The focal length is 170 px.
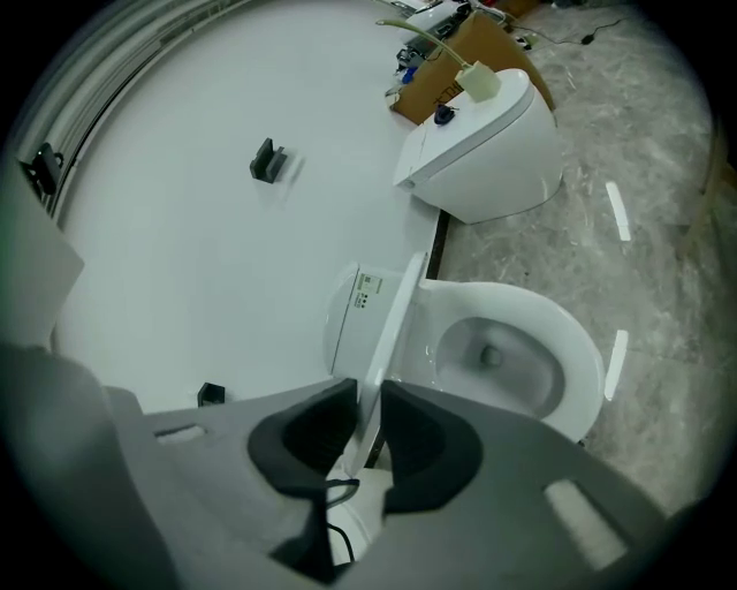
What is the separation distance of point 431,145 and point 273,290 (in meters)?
0.90

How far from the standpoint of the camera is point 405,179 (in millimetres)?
687

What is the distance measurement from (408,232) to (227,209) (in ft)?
3.03

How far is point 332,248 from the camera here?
0.80 metres

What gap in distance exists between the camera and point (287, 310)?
2.416ft

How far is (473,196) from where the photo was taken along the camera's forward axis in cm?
66.3

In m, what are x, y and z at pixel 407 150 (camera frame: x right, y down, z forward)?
(0.192, -0.736, 0.744)

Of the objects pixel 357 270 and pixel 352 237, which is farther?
pixel 352 237

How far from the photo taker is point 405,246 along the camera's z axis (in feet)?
3.15

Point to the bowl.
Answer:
[507,357]

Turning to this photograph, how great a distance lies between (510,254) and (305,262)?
94.3 centimetres

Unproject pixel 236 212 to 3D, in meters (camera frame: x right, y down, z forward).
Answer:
(-0.586, -0.351, 0.614)

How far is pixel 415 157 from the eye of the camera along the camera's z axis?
2.140 ft

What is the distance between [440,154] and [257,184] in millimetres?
776

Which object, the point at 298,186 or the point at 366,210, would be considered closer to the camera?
the point at 298,186

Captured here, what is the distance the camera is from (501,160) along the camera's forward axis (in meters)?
0.42

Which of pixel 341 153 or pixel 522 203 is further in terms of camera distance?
pixel 341 153

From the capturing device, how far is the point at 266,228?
0.68m
